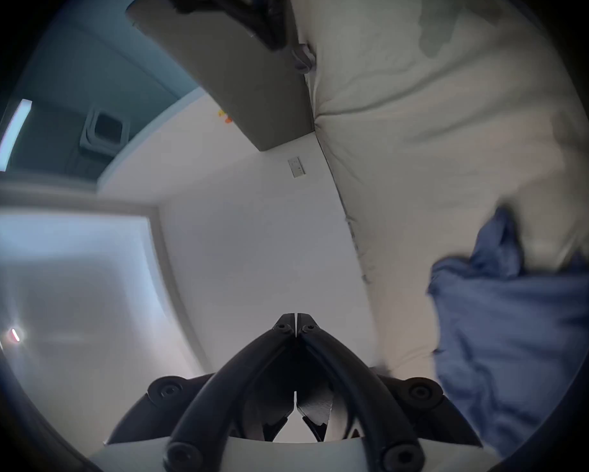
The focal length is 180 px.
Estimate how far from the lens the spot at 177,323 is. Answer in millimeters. Depth: 1489 millimeters.
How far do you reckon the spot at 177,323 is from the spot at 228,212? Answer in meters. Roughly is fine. About 1.27 meters, straight-line.
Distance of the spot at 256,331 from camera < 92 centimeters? No.
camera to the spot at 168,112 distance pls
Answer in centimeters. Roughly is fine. Approximately 72 centimeters.
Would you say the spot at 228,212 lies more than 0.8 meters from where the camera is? Yes.
